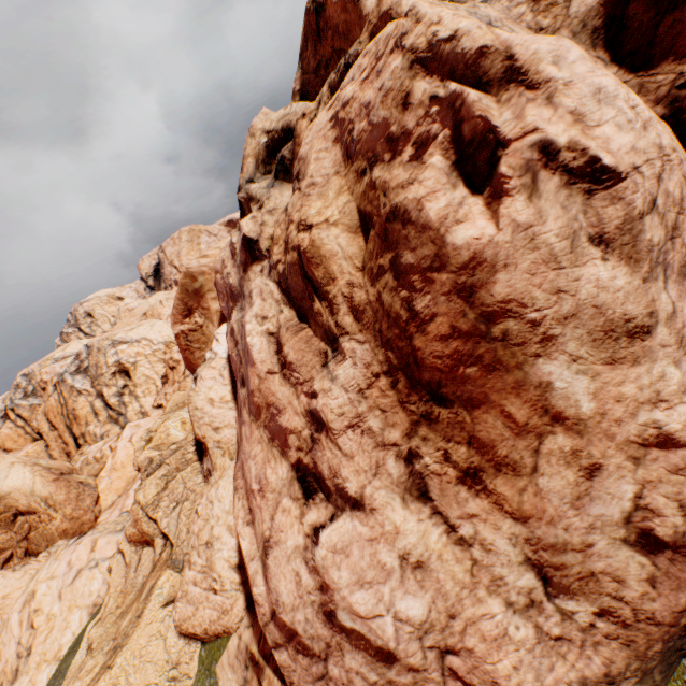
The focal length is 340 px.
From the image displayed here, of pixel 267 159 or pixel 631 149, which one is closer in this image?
pixel 631 149

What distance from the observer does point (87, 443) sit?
1559 inches

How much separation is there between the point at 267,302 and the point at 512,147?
3.31m

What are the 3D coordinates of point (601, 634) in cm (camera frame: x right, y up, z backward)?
(184, -208, -245)

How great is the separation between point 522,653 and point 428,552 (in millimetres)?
944

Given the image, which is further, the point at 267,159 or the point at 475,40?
the point at 267,159

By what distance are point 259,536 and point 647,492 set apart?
353 cm

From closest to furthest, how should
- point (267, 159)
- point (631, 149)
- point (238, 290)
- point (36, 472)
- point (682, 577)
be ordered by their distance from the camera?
1. point (631, 149)
2. point (682, 577)
3. point (238, 290)
4. point (267, 159)
5. point (36, 472)

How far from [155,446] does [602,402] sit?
8593mm

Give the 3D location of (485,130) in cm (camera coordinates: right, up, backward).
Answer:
(92, 137, -223)

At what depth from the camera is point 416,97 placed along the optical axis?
2790 millimetres

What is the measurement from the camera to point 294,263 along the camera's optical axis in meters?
4.00

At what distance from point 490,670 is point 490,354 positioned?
8.03 ft

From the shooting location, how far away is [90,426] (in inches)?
1547

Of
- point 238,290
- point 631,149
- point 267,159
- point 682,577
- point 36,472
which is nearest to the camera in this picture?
point 631,149

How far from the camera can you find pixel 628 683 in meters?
2.45

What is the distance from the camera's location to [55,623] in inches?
379

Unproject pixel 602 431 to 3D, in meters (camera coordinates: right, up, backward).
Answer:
(1.65, -0.57, -2.19)

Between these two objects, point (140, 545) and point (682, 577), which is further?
point (140, 545)

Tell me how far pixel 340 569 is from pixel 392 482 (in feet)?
2.91

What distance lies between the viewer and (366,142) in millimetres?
3376

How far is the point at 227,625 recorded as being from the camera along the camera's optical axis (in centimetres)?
527

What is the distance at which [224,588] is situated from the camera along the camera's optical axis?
528 cm
